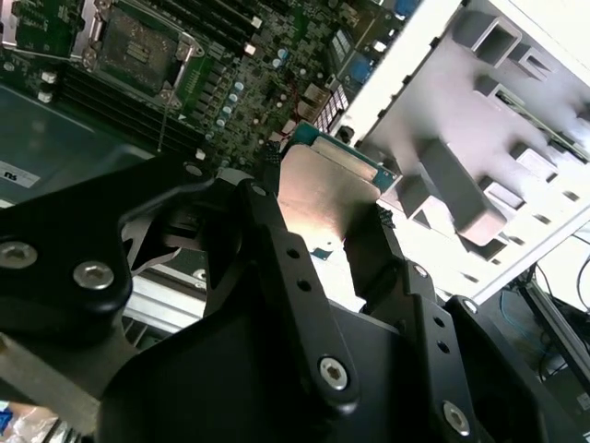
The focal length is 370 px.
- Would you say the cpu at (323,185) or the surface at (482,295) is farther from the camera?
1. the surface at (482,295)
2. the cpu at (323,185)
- 1
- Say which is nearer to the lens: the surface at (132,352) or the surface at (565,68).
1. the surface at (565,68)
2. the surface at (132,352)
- 2
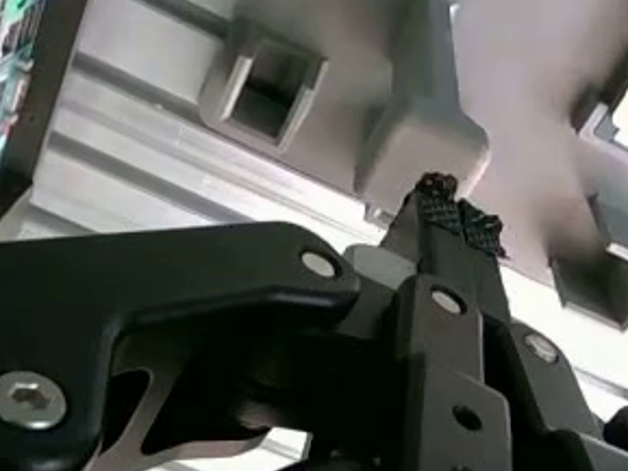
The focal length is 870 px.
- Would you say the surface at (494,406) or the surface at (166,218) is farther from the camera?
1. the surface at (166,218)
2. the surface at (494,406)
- 1
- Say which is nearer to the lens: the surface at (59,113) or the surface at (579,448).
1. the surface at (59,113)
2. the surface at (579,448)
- 2
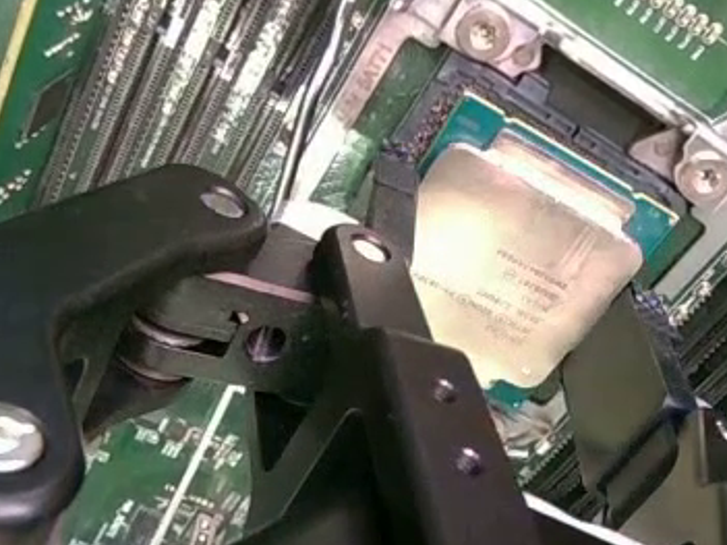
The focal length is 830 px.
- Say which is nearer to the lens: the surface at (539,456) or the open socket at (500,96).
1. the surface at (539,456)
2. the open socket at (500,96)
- 2
